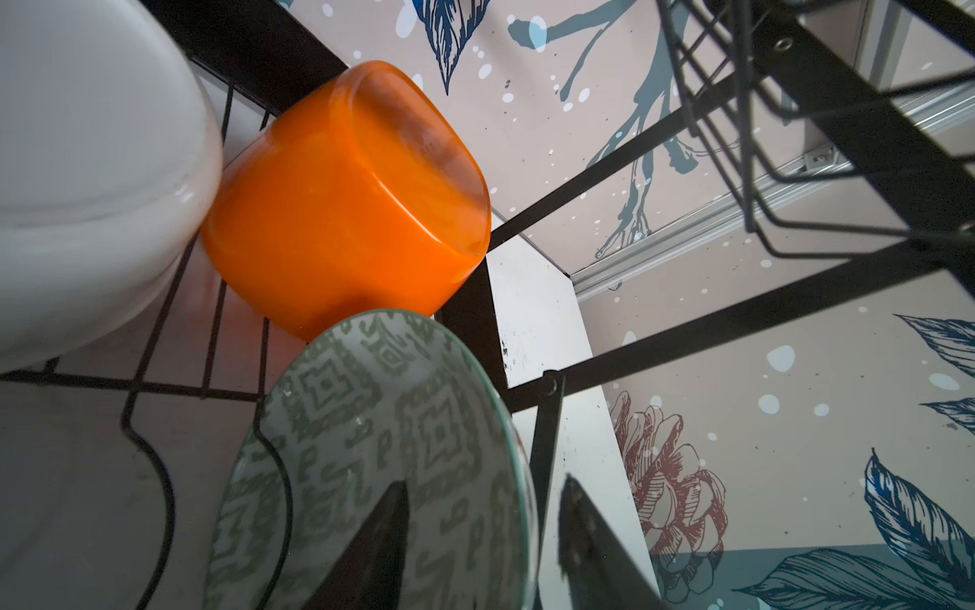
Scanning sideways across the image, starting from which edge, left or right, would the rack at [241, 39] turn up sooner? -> left
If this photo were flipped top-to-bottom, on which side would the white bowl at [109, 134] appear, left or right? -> left
